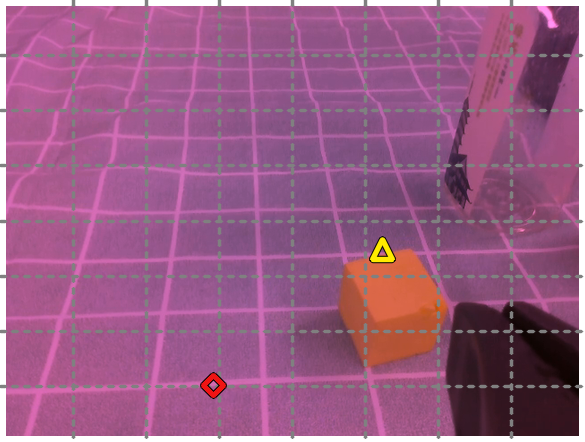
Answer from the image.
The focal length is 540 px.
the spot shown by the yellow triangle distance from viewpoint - 305 mm
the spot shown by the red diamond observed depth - 238 mm
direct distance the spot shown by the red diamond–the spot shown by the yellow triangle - 123 mm
